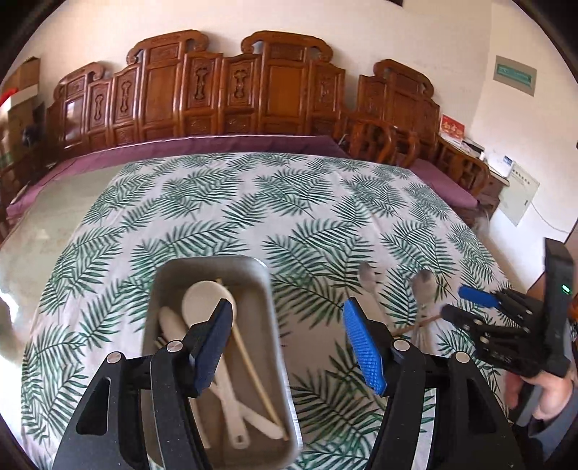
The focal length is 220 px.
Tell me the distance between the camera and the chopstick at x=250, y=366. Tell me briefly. 20.0 cm, roughly.
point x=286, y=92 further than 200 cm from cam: nope
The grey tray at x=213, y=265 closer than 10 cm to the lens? nope
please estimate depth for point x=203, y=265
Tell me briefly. I'd say 23.1 cm.
